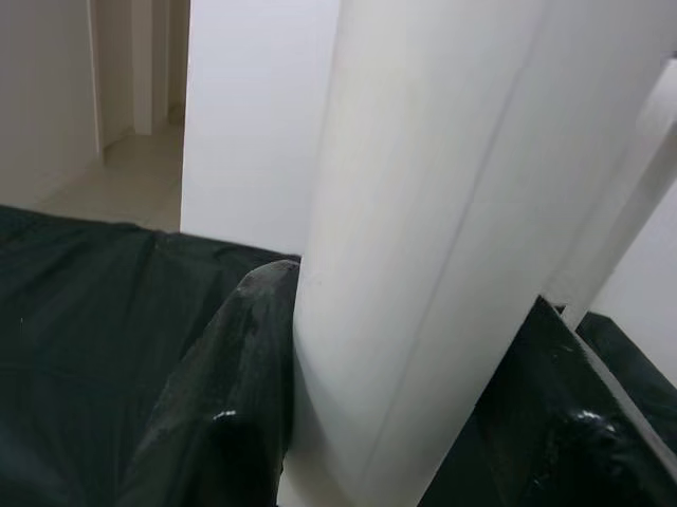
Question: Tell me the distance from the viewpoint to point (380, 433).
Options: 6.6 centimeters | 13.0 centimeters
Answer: 6.6 centimeters

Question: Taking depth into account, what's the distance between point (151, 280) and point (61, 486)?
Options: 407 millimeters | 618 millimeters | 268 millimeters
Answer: 268 millimeters

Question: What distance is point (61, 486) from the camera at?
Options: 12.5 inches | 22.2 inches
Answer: 12.5 inches

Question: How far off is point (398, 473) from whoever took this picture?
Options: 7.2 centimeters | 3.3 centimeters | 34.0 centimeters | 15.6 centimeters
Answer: 7.2 centimeters

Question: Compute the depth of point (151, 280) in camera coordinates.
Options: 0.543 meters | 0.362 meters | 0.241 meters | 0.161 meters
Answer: 0.543 meters

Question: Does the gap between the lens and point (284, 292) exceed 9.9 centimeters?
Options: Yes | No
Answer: No

